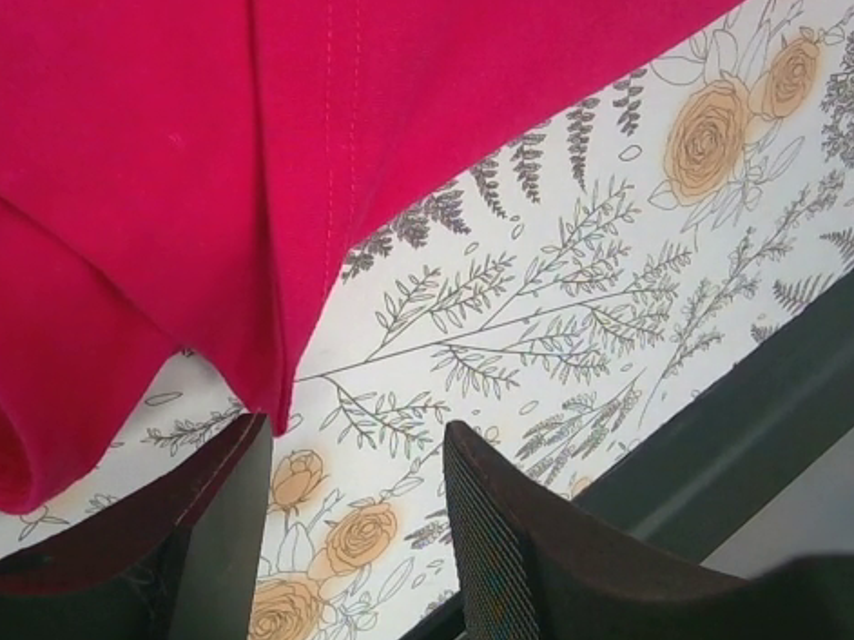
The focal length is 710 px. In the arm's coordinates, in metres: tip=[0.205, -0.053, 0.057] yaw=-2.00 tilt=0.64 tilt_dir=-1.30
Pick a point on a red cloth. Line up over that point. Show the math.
Red cloth: at (104, 136)
Spot straight below the gripper: (305, 386)
Offset right in the picture ≈ -0.035 m
Offset up in the picture ≈ 0.060 m
Picture right, in the arm's axes = (cos(yaw), sin(yaw)) = (cos(-2.00), sin(-2.00)) = (-0.416, -0.909)
Picture up, in the arm's axes = (-sin(yaw), cos(yaw)) = (0.909, -0.416)
Move = offset right × picture right + offset up × picture up = -0.035 × (-0.416, -0.909) + 0.060 × (0.909, -0.416) = (0.069, 0.007) m
Goal = tip + move = (0.205, -0.053) + (0.069, 0.007) = (0.274, -0.046) m
Distance to move = √(0.069² + 0.007²) = 0.069 m
Lined up to begin with (within 0.02 m)? 0.069 ≥ 0.02, so no
